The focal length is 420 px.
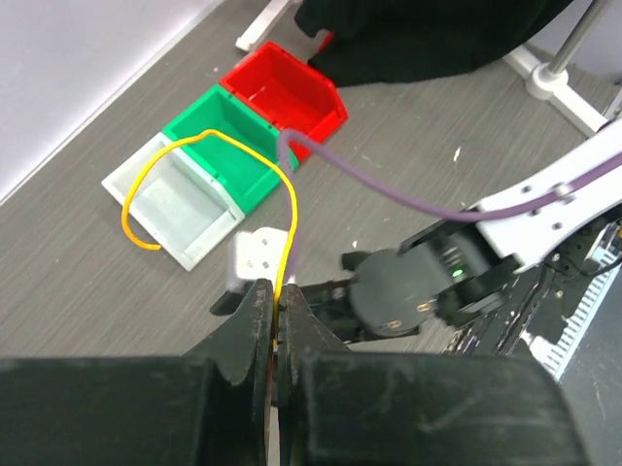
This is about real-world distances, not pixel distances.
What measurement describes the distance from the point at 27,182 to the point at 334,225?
0.535 meters

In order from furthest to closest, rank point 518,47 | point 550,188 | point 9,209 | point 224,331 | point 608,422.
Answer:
point 518,47 → point 9,209 → point 608,422 → point 550,188 → point 224,331

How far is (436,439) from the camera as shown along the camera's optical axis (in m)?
0.031

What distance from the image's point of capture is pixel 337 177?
698 mm

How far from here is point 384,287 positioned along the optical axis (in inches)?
11.27

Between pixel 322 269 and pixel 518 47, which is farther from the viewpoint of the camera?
pixel 518 47

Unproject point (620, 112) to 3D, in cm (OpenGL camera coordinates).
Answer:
(52.1, 20.4, -74.5)

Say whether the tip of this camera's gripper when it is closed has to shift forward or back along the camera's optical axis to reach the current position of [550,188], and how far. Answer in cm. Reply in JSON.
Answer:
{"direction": "forward", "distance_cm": 16.6}

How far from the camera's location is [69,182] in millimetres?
692

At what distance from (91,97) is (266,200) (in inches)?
14.88

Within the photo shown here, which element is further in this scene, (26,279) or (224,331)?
(26,279)

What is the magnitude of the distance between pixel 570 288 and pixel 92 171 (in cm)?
77.8

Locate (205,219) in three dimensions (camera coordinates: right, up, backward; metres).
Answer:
(-0.171, 0.021, -0.667)

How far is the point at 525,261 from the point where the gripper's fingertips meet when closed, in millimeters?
245

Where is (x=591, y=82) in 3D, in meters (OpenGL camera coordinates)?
(0.491, 0.266, -0.772)

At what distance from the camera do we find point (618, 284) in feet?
2.094

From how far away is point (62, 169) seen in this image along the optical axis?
700mm

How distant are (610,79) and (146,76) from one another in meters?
0.853

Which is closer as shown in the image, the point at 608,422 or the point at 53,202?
the point at 608,422

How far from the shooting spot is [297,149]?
2.183 ft

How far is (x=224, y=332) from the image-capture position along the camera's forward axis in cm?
9.3

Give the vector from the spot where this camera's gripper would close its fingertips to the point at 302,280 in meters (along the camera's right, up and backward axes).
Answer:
(0.000, -0.052, -0.488)

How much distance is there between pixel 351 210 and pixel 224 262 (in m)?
0.218

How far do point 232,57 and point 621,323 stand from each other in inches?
30.01

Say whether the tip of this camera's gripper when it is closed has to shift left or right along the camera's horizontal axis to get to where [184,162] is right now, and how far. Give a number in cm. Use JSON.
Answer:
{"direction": "left", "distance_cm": 17.9}

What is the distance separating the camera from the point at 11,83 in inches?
23.46

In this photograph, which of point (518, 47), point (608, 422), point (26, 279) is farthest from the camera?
point (518, 47)
